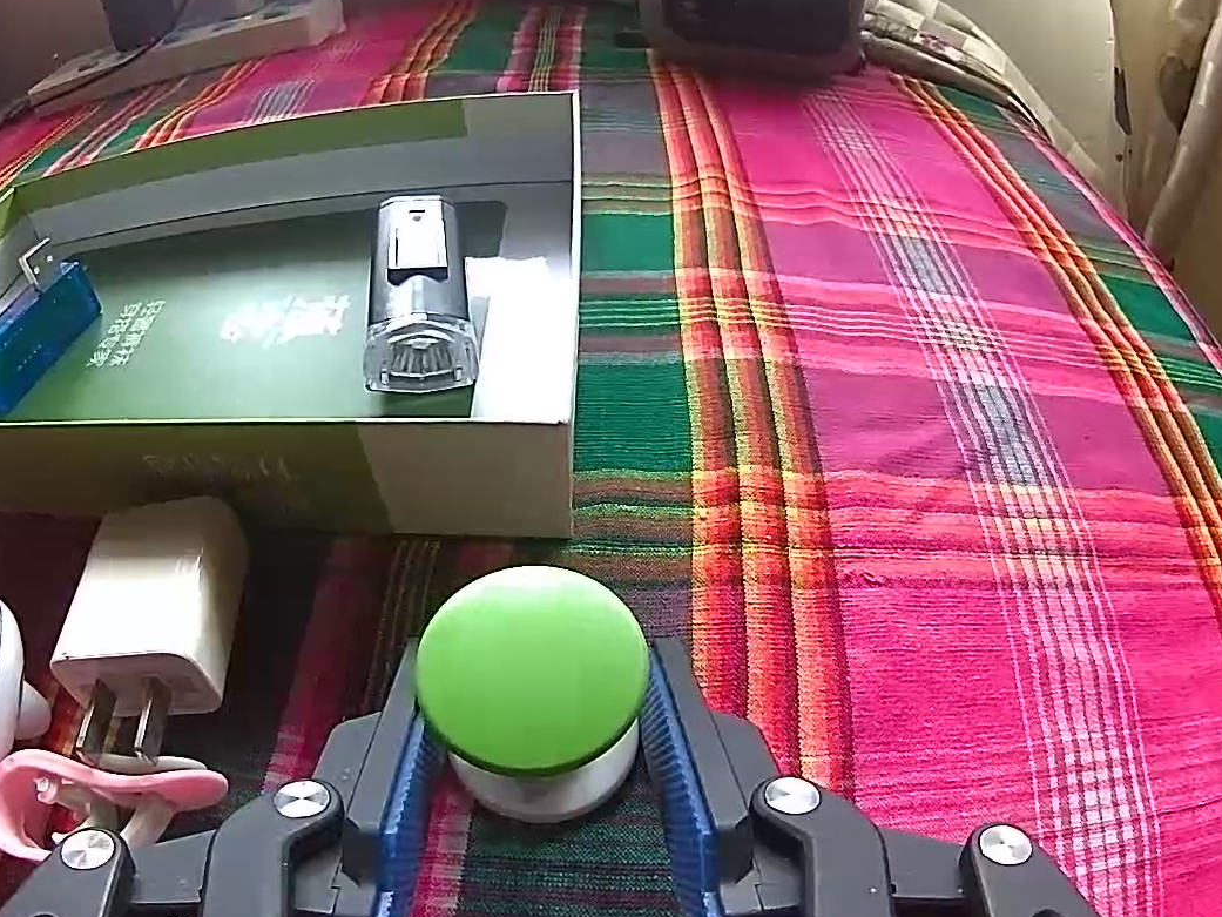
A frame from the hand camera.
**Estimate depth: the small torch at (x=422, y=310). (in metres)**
0.164 m

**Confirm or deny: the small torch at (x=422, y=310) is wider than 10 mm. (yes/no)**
Yes

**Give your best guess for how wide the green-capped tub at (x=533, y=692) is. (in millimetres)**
34 mm

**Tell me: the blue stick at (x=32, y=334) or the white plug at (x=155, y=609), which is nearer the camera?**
The white plug

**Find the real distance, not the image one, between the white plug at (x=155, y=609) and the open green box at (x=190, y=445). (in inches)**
1.3 in

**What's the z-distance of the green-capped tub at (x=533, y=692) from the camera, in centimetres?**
10.0 cm

